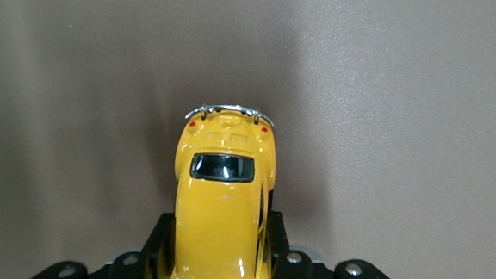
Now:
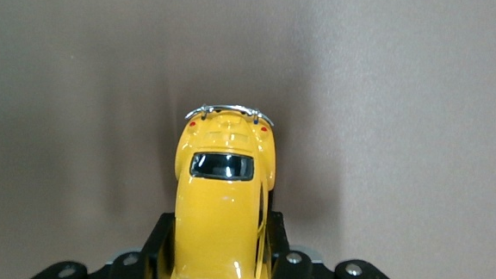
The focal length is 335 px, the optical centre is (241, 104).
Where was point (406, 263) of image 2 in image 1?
[426, 208]
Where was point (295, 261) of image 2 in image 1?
on the gripper
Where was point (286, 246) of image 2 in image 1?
on the gripper
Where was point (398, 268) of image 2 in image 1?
[419, 213]
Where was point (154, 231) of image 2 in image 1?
on the gripper
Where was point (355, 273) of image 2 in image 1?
on the gripper
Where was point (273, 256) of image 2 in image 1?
on the gripper
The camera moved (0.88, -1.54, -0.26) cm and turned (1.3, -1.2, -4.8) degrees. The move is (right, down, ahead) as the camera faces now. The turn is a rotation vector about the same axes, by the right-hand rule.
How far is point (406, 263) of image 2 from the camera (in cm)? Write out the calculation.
Same point in image 1: (426, 208)
Lens distortion: small
Corrected for the turn = (426, 208) rotated by (-1.3, 1.2, 4.8) degrees = (427, 233)
Parallax in y = 233 - 263 = -30 px
Pixels from centre = 233 - 104 = 129 px
Depth = (focal length * move down - pixels from centre * move ahead) / parallax = (335 * (-1.54) - 129 * (-0.26)) / (-30) = (-515.9 - (-33.54)) / (-30) = -482.36 / (-30) = 16.1 cm
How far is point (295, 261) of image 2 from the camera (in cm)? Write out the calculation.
Same point in image 1: it moves with the camera, so can't triangulate
Estimated depth: about 11.4 cm
